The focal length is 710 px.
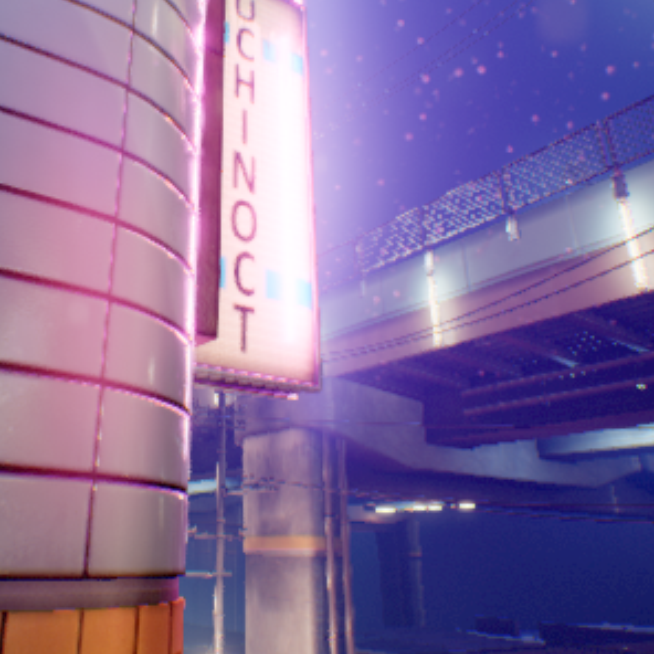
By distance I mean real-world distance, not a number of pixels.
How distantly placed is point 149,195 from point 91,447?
0.93 m

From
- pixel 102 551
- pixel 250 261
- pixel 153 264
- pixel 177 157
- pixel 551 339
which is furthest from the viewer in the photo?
pixel 551 339

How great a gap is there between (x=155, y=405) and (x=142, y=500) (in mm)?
305

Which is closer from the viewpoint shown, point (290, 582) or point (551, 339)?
point (551, 339)

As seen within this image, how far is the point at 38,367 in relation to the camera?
6.63 feet

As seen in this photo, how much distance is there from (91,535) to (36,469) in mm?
256

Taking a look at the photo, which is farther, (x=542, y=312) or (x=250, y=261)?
(x=542, y=312)

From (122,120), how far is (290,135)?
3173 mm

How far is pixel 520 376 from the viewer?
2024 cm

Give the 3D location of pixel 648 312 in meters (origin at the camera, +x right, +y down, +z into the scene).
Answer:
(6.76, -0.48, 16.71)

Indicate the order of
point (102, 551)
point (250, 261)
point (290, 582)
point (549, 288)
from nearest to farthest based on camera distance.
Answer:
point (102, 551) → point (250, 261) → point (549, 288) → point (290, 582)

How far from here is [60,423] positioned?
204 cm

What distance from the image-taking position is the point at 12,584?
1.88 meters

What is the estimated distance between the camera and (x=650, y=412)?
1856 centimetres

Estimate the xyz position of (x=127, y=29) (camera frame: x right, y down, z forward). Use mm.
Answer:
(-778, -1157, 2532)

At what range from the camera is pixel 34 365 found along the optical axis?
2013 millimetres

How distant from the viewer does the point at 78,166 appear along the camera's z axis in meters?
2.25

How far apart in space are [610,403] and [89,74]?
18.1 m

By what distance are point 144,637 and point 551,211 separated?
15.6 meters

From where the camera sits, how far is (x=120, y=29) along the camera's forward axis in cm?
251

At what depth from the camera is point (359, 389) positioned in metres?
21.5

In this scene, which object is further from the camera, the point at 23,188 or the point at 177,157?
the point at 177,157

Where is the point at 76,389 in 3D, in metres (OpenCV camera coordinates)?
(-0.77, 0.18, 2.10)
